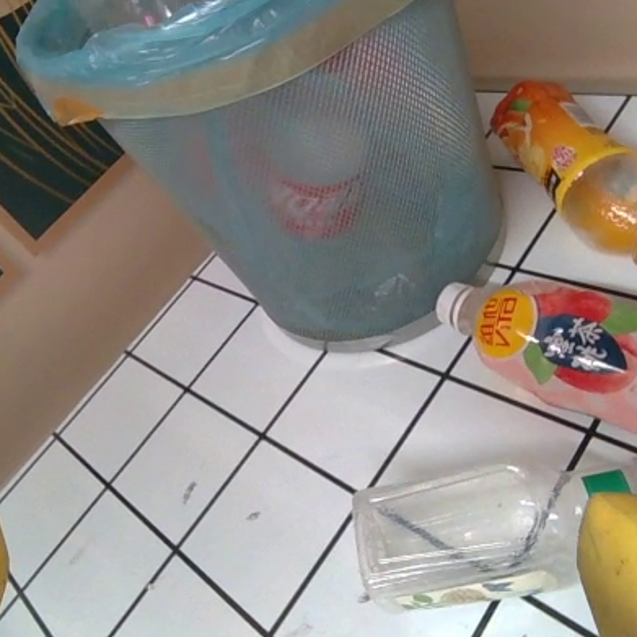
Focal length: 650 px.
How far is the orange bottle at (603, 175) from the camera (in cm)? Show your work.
True span ~ 6.0 cm
Endpoints: (567, 221), (627, 147)
Apparent span = sqrt((627 - 567)**2 + (221 - 147)**2) = 95 px
Depth = focal length * true span / apparent span = 650 * 6.0 / 95 = 41.1 cm
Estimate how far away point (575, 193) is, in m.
0.43
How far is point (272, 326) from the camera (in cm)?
55.4
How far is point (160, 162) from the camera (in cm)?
35.2
